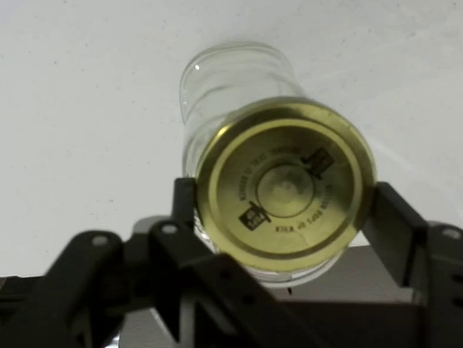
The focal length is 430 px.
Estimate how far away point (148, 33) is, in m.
0.306
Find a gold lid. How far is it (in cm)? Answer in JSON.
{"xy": [265, 146], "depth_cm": 15.0}
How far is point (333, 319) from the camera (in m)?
0.090
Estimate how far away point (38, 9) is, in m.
0.293
